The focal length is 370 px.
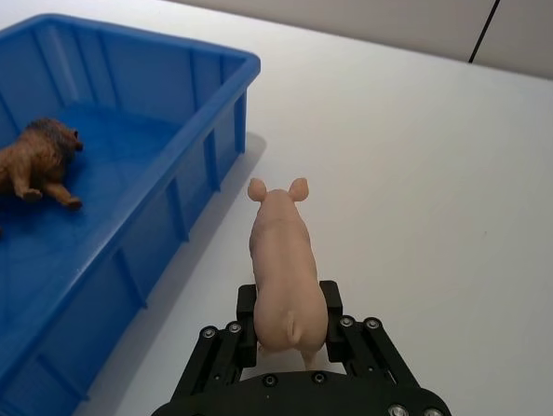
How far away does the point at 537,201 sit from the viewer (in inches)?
11.08

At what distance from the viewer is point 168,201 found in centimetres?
18.8

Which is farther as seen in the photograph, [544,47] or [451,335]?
[544,47]

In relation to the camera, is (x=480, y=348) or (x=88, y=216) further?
(x=88, y=216)

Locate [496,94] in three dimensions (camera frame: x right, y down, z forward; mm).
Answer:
(237, -122, 389)

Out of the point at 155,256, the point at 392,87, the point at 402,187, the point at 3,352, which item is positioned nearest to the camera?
the point at 3,352

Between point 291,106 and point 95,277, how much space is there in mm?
259

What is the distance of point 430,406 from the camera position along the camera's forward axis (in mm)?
100

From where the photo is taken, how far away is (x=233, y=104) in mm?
227

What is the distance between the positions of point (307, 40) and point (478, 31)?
0.652 ft

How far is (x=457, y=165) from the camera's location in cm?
30.5

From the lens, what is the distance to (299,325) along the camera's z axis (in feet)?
0.475

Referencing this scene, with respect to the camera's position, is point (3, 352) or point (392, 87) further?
point (392, 87)

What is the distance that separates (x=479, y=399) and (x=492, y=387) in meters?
0.011

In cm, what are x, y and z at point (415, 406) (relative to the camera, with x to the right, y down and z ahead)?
(3.8, 5.4, 9.9)

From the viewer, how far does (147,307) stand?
195 millimetres

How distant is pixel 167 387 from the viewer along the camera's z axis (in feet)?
0.560

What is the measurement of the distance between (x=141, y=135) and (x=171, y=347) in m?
0.181

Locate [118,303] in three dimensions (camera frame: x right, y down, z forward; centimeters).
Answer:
(-7.3, 4.4, 16.9)

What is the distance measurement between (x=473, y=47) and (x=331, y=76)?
0.189m

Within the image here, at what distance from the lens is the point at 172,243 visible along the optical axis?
0.213 meters

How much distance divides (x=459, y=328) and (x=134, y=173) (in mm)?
234

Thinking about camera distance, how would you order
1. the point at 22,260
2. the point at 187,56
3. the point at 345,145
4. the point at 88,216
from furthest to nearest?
the point at 345,145
the point at 187,56
the point at 88,216
the point at 22,260
